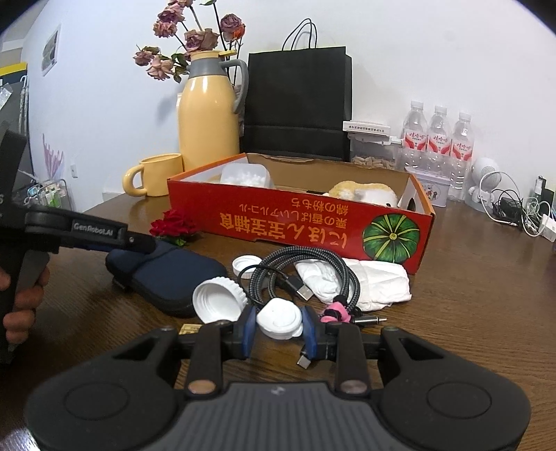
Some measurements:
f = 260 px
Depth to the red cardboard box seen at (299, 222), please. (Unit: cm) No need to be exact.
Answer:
27 cm
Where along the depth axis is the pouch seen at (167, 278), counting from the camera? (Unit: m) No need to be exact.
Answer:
0.20 m
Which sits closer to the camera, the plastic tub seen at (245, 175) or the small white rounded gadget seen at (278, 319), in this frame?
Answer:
the small white rounded gadget
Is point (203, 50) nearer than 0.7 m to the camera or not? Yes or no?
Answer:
yes
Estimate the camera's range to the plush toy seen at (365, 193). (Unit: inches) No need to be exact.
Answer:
11 in
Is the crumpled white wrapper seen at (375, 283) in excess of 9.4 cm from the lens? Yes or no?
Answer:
yes
